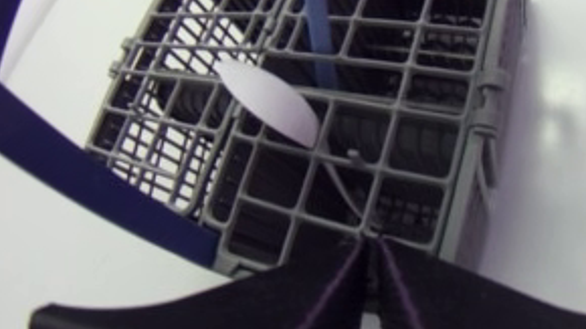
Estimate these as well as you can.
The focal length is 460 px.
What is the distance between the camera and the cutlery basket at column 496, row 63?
Around 5.2 inches
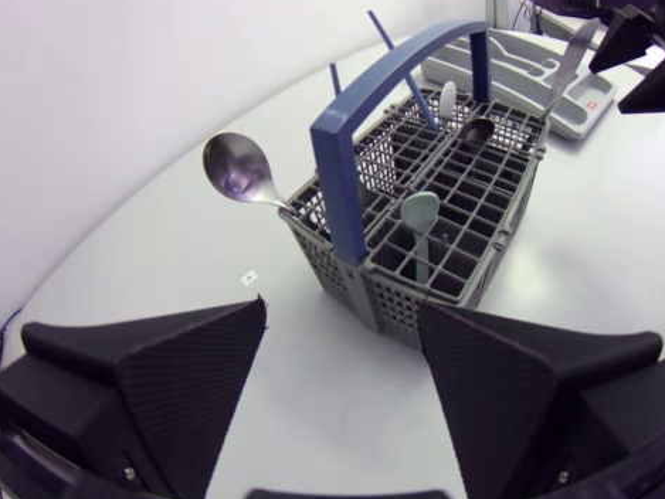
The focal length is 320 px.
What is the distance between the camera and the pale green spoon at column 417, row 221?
Around 7.7 inches
